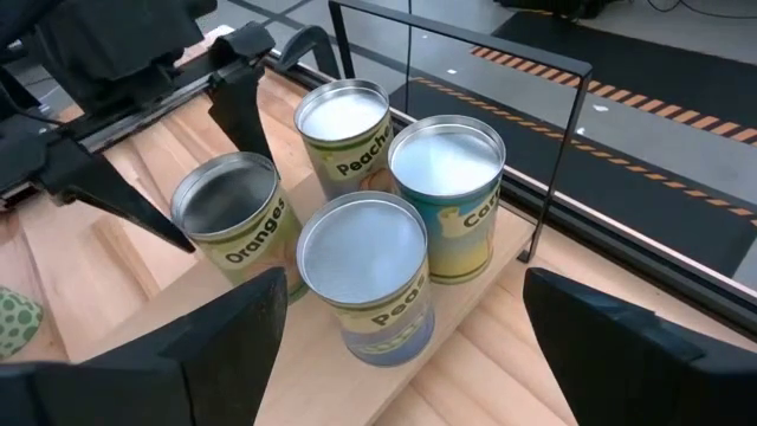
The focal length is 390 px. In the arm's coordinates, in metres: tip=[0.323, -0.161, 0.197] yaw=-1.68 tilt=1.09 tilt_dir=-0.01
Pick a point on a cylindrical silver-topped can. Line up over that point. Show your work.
Cylindrical silver-topped can: pixel (343, 120)
Spot straight below the gripper: below the picture
Offset right in the picture ≈ -0.043 m
Offset up in the picture ≈ 0.165 m
Picture right, in the arm's axes = (cos(yaw), sin(yaw)) = (cos(-1.68), sin(-1.68)) = (-0.109, -0.994)
Picture up, in the arm's axes = (-sin(yaw), cos(yaw)) = (0.994, -0.109)
Move = offset right × picture right + offset up × picture up = -0.043 × (-0.109, -0.994) + 0.165 × (0.994, -0.109) = (0.169, 0.025) m
Goal = tip + move = (0.323, -0.161) + (0.169, 0.025) = (0.492, -0.136) m
Distance to move = √(0.169² + 0.025²) = 0.171 m
Lined up already (within 0.02 m)? 0.171 ≥ 0.02, so no
